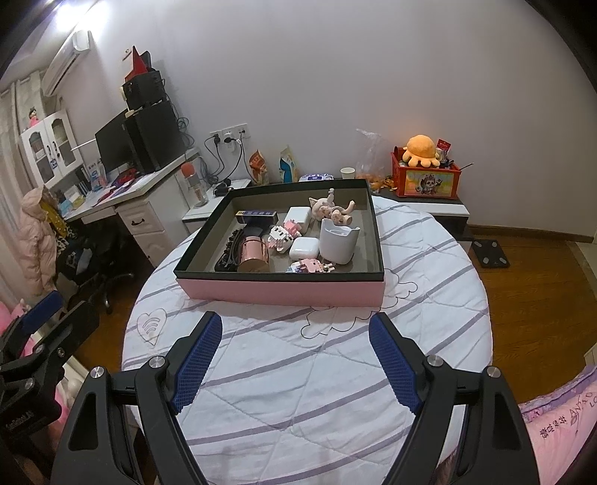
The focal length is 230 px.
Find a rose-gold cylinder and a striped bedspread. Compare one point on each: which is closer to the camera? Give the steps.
Rose-gold cylinder: pixel (253, 250), depth: about 31.6 cm
Striped bedspread: pixel (295, 401), depth: about 19.9 cm
Comparison: 19.9 < 31.6
Closer to the camera: striped bedspread
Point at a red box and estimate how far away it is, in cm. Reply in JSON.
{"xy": [432, 182], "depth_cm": 90.4}
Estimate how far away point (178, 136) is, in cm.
110.8
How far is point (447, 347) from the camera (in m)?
0.200
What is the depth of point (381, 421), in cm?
16.4
